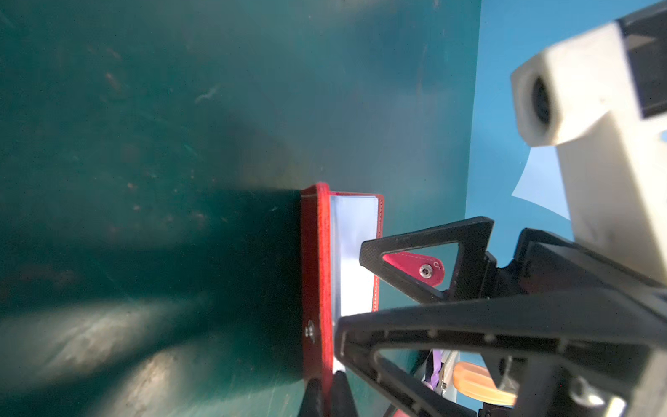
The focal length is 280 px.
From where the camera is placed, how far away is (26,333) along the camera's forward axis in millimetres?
65

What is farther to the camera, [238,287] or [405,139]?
[405,139]

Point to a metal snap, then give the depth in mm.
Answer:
(428, 271), 183 mm

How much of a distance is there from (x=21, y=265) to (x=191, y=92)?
2.50 inches

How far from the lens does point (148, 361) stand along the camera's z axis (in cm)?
8.9

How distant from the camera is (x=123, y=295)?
0.08 metres

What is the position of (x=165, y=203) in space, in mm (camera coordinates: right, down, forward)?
(-55, -1, 90)

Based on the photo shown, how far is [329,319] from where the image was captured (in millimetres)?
110

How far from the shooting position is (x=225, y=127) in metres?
0.11

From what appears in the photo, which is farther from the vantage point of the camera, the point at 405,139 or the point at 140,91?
the point at 405,139

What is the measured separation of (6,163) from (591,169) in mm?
164

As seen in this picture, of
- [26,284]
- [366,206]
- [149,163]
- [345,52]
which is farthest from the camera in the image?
[366,206]

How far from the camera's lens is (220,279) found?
0.360 feet

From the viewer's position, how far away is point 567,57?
3.57 inches

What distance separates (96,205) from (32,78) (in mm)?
30

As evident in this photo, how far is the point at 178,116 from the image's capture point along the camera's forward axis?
3.62 inches

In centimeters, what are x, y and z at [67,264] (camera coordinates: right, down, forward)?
(-7.0, 1.4, 7.1)

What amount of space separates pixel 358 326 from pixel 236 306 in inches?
2.06
